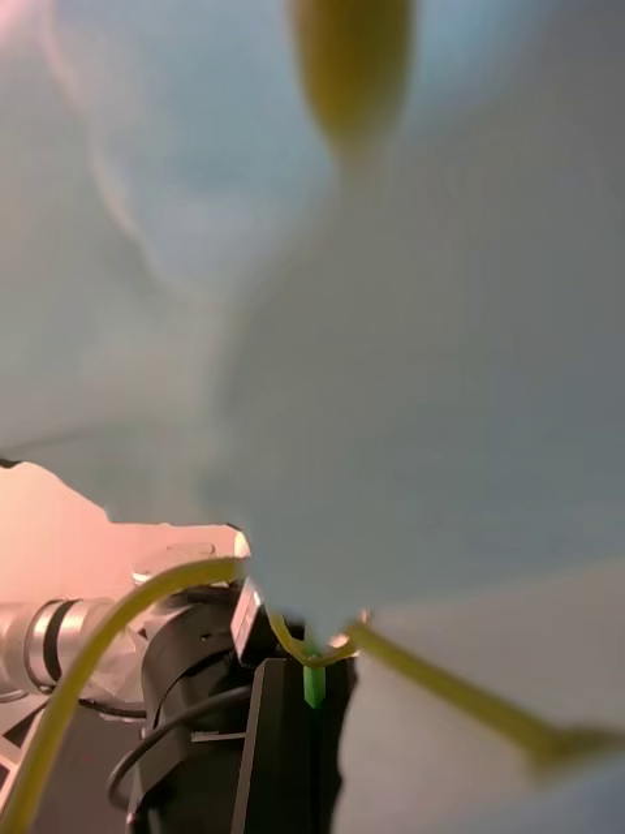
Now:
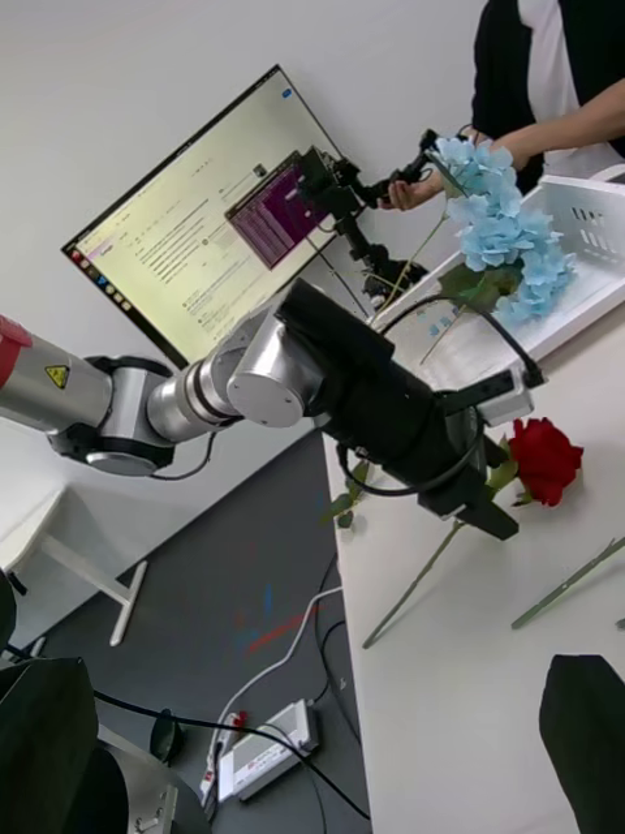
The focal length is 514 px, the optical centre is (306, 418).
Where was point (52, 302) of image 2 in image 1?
out of view
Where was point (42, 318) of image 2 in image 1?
out of view
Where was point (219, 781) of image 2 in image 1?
out of view
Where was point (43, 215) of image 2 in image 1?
out of view
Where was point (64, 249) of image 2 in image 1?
out of view
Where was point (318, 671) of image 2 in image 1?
out of view
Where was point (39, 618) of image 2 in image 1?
out of view
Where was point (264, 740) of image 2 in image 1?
out of view
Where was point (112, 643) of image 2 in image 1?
out of view
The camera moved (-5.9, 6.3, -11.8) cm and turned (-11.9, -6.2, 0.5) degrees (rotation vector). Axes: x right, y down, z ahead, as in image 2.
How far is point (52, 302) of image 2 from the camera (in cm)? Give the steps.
Same point in image 1: out of view, so can't triangulate
Depth ≈ 245.1 cm
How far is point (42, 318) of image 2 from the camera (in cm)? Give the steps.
Same point in image 1: out of view, so can't triangulate
Depth ≈ 248.1 cm
